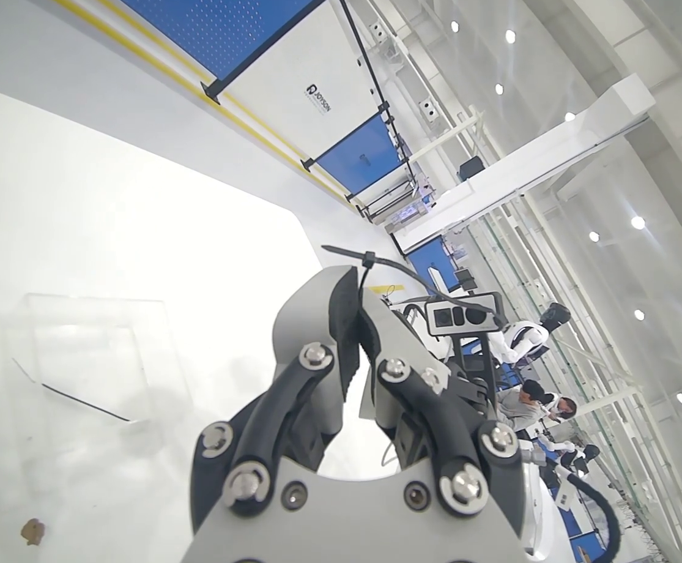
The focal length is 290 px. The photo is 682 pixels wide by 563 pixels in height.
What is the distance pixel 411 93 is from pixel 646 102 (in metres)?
3.222

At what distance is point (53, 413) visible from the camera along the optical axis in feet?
0.605

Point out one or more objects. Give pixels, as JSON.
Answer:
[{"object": "zip tie", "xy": [367, 259]}]

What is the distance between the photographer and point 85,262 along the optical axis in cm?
25.1

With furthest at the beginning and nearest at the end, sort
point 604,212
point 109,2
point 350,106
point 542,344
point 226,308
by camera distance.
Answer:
1. point 604,212
2. point 350,106
3. point 542,344
4. point 109,2
5. point 226,308

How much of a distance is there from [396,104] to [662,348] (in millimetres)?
5650

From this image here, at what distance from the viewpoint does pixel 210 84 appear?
2.118 metres

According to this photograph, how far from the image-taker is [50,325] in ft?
0.681

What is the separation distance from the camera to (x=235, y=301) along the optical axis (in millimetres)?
393

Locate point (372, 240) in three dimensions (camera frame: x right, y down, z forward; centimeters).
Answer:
(50.1, -64.2, 462.7)

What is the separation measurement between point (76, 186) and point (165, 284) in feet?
0.389

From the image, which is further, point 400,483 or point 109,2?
point 109,2

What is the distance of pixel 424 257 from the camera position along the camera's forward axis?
5287mm

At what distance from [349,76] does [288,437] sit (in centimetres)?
291.0

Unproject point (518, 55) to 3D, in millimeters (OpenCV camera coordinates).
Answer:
(2549, -3275, 3959)

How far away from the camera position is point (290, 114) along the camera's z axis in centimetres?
260.7

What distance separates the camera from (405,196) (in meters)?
4.685
